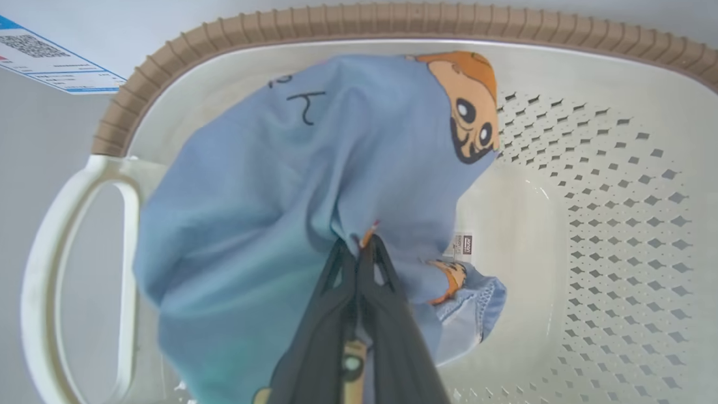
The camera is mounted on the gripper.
Looking through the camera, point (x=539, y=275) is about 247 millimetres away.
Measured from the camera, the farther of point (x=707, y=389) and the blue energy sticker @ (x=24, y=51) is the blue energy sticker @ (x=24, y=51).
Between point (x=228, y=40) and the basket @ (x=637, y=155), the one that lies farther from the camera is the basket @ (x=637, y=155).
Along the camera's viewing axis, point (x=551, y=167) is 231 millimetres out.
Measured from the camera, point (x=92, y=21) is 143 millimetres away.
Along the camera's viewing axis, point (x=618, y=325) is 191 millimetres out.
The photo places point (x=608, y=22) at a depth of 126 millimetres.
Straight-line distance, point (x=608, y=22) to the blue energy sticker @ (x=24, y=51): 293 millimetres.
